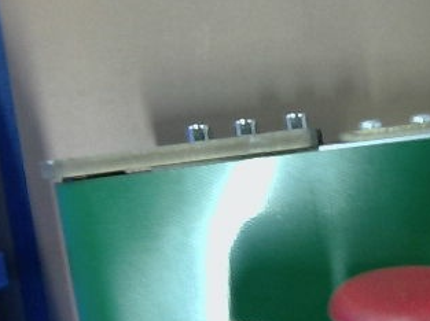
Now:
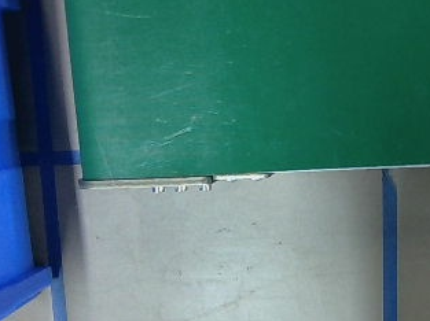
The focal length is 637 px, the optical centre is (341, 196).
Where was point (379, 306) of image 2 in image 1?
out of view
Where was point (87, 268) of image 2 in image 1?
out of view
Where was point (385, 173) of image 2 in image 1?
out of view
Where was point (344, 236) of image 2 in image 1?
out of view
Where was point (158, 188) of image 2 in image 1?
out of view
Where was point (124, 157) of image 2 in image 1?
out of view
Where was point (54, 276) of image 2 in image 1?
out of view
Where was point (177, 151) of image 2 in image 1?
out of view
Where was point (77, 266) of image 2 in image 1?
out of view
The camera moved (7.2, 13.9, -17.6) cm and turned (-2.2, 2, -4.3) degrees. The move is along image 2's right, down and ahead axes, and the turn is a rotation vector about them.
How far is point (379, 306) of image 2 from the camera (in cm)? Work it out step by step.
Same point in image 1: out of view, so can't triangulate
Depth by eye ~ 45.9 cm
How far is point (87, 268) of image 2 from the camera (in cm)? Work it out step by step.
Same point in image 1: out of view, so can't triangulate
Depth by eye ~ 45.8 cm
